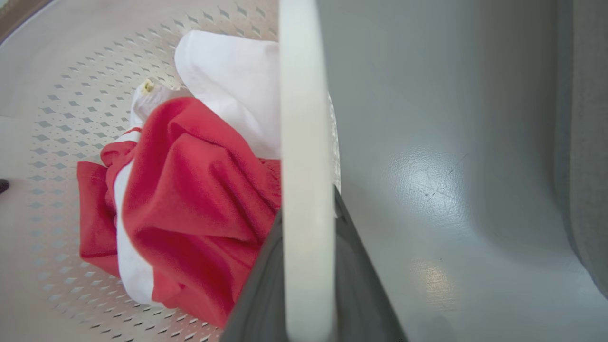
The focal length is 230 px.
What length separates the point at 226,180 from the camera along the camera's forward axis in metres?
0.143

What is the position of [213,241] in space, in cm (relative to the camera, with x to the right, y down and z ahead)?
(-6.0, 4.7, 15.1)

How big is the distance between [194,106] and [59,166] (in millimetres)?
182

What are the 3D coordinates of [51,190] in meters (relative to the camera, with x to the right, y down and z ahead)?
(-0.238, 0.020, 0.206)

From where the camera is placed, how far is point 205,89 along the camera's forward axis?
0.588 ft

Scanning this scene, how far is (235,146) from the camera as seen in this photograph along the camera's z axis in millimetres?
146

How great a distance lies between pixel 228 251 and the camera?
0.491ft

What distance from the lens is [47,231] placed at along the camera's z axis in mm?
188

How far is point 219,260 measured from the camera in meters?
0.153

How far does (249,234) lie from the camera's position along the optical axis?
142 mm

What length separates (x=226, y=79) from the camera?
0.561 ft

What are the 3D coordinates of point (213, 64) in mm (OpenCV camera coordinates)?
(-67, -75, 167)

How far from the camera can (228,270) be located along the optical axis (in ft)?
0.496
